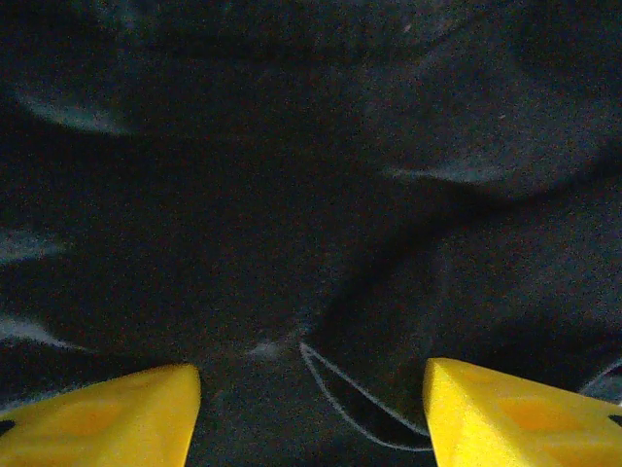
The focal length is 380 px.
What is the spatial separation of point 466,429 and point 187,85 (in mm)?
82

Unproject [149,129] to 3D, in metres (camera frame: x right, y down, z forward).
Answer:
(-0.029, -0.020, 0.071)

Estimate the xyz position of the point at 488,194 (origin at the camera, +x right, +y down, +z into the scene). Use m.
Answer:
(0.049, -0.011, 0.102)

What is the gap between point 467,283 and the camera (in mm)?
106

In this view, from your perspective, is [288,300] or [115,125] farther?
[288,300]

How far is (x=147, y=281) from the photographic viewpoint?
0.08 m

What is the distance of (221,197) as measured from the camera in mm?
80

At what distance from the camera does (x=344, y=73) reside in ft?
0.26

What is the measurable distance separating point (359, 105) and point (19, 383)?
91 mm

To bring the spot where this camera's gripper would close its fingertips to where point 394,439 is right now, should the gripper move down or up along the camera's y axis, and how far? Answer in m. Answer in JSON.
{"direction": "down", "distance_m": 0.023}

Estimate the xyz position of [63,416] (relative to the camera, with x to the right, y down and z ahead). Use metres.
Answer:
(-0.042, 0.032, 0.066)

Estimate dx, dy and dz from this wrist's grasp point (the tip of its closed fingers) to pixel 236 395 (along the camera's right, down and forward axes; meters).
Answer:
(-0.020, 0.009, 0.012)

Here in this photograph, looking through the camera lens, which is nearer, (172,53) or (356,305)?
(172,53)

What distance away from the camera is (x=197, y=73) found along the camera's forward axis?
7.0cm

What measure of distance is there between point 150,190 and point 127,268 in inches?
0.69

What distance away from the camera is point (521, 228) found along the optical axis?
0.11 meters

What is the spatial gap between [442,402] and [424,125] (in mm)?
62

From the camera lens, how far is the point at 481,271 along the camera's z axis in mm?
107

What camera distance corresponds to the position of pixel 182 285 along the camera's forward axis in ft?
0.27

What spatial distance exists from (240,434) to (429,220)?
0.268 ft

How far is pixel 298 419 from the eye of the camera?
0.384ft

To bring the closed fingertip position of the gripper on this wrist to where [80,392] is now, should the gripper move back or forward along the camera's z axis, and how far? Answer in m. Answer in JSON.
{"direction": "back", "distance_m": 0.021}

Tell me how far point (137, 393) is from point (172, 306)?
1.9 centimetres

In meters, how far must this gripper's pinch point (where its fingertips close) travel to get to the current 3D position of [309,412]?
0.03
